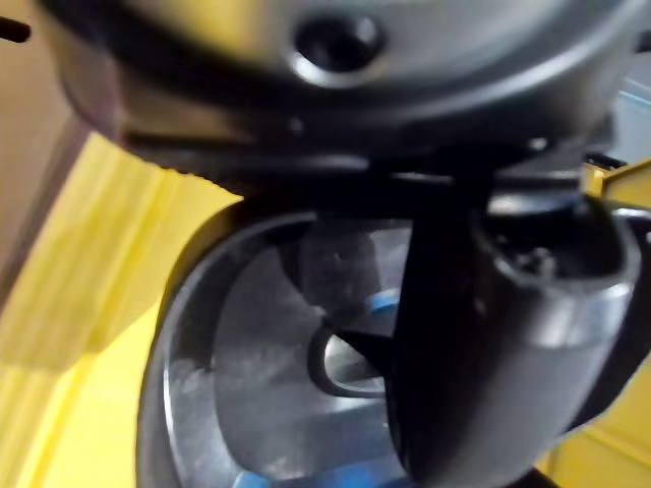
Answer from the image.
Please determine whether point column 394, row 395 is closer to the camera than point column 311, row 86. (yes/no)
No.
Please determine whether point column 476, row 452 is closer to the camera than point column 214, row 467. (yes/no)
Yes.
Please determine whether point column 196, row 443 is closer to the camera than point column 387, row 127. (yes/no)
No.
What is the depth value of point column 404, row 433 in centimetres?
Depth: 7.3 centimetres.
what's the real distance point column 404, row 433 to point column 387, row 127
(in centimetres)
That's roughly 6.8 centimetres.
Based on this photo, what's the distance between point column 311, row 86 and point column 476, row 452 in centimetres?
About 7.5 centimetres apart.
